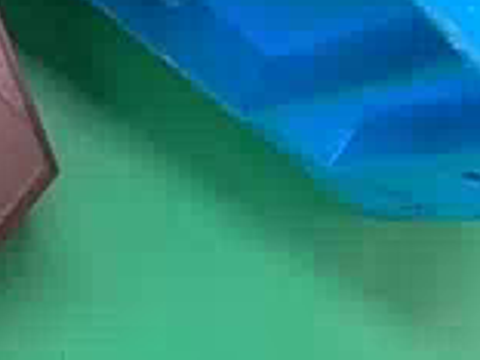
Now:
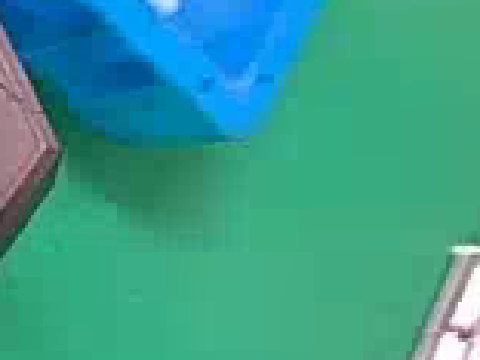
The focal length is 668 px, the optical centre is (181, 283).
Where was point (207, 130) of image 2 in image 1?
out of view
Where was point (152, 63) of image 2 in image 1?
out of view
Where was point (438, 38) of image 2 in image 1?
out of view
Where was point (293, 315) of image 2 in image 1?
out of view
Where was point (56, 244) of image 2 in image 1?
out of view
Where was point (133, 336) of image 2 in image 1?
out of view
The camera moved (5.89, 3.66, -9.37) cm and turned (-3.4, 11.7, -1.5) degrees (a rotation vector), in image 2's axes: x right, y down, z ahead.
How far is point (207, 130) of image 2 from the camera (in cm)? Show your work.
Same point in image 1: out of view, so can't triangulate
Estimated depth ~ 28.9 cm
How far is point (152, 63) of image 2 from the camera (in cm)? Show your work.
Same point in image 1: out of view, so can't triangulate
Estimated depth ~ 25.6 cm
